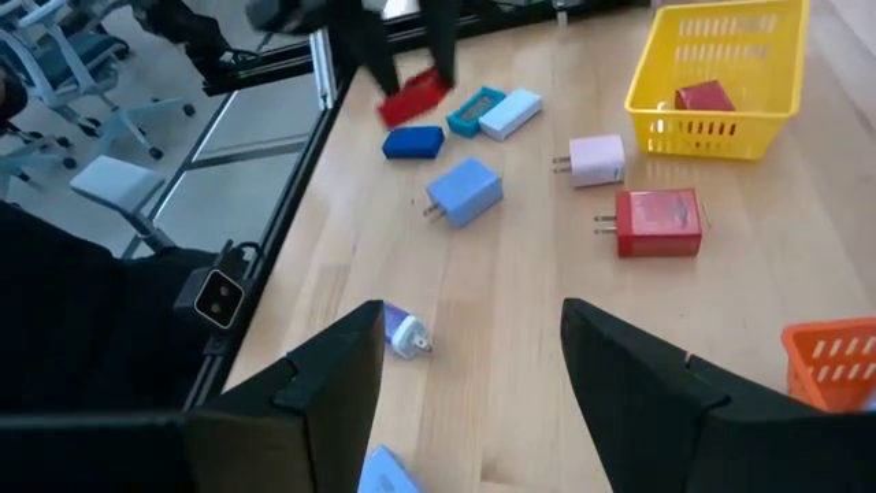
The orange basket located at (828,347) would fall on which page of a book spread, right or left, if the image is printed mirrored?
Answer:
Left.
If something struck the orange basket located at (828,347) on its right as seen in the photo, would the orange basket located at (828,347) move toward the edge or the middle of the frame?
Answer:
The middle.
